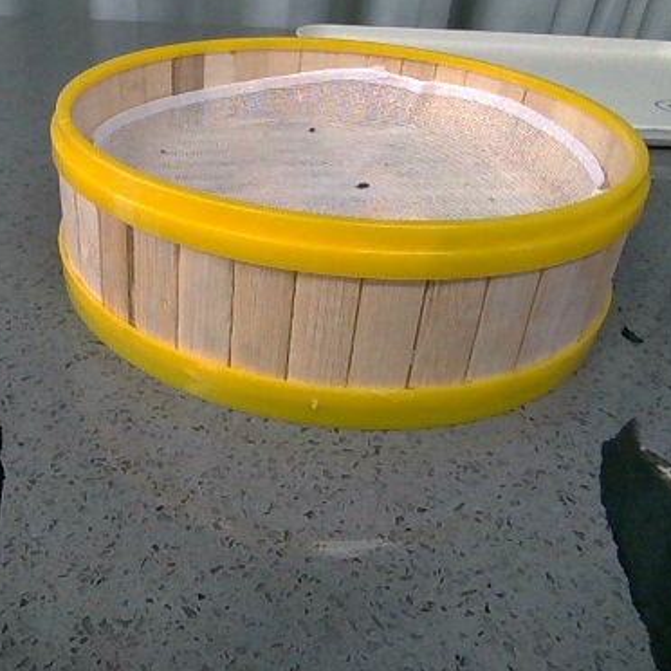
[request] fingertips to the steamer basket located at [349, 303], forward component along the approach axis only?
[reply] 93 mm
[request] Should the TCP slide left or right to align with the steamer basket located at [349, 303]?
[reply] Right
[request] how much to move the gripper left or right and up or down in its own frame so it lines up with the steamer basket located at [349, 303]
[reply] Right 24 mm / down 27 mm
